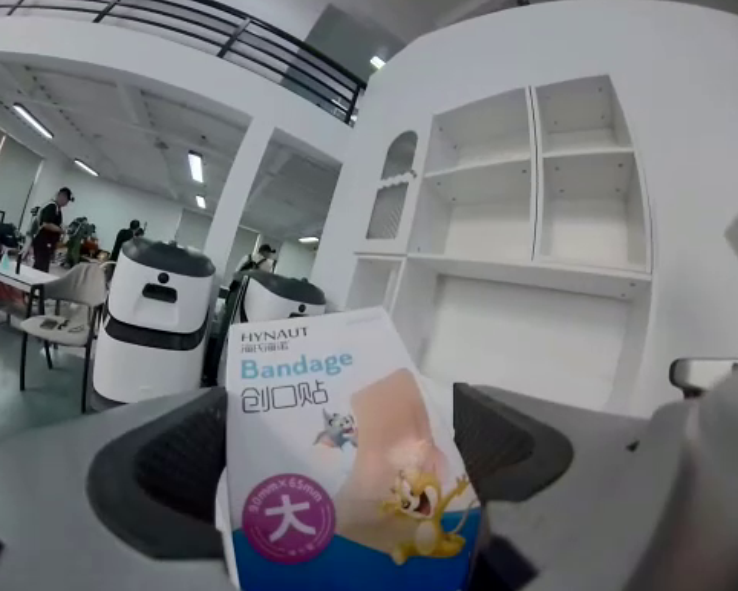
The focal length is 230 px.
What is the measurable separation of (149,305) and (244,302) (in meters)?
0.55

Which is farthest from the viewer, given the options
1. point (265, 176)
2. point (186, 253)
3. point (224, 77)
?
point (265, 176)

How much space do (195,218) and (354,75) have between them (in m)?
4.06

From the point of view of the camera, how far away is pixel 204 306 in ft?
3.41

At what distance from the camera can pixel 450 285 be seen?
99.1 centimetres

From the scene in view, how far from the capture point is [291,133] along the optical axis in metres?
1.66

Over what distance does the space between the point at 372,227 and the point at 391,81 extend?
185.2 centimetres

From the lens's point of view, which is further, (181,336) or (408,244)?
(181,336)

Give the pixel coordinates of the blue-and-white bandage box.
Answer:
[342,476]

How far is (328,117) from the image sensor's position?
1817mm

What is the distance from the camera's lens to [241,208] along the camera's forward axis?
156.9cm

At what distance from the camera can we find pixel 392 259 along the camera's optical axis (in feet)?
2.77

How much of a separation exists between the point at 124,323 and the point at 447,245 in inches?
59.37

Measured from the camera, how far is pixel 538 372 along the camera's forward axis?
674 mm

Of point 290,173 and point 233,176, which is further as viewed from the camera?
point 290,173

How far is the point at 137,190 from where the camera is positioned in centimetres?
293.7

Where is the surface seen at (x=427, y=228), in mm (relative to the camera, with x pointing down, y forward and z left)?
(-252, 858, -229)

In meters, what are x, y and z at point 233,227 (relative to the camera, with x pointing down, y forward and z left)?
(-0.529, 1.560, 1.054)
